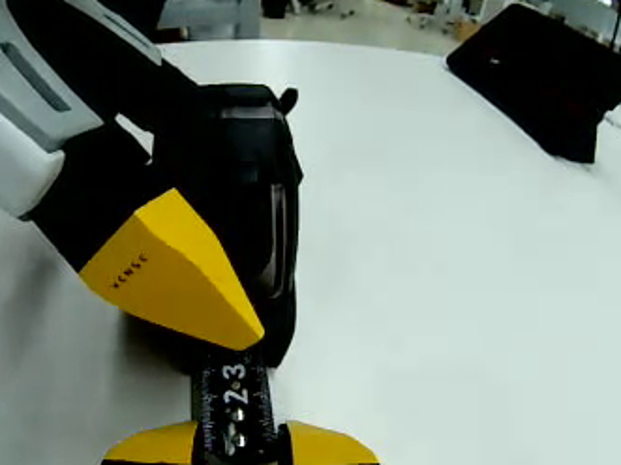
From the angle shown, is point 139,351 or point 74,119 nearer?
point 74,119

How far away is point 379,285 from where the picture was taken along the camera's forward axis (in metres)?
0.19

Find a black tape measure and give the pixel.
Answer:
[248, 165]

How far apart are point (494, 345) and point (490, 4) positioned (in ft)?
15.89

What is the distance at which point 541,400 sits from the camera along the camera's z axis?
0.15m

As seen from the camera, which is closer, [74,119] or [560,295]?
[74,119]

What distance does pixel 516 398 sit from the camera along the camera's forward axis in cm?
15.1

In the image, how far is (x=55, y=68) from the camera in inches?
3.51

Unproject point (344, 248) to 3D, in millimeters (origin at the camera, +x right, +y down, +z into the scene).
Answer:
(18, 8, 206)

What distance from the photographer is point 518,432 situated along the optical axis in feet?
0.46

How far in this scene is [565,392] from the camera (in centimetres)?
15.4

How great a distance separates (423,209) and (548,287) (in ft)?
0.31

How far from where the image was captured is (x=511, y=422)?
0.467ft

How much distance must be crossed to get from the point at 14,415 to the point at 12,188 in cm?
10.3

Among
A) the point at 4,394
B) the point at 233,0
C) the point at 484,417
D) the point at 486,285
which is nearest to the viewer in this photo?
the point at 4,394

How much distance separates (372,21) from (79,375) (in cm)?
424.7

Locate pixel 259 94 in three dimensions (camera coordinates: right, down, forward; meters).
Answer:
(-0.017, -0.050, 0.137)

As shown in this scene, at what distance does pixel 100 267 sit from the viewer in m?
0.09
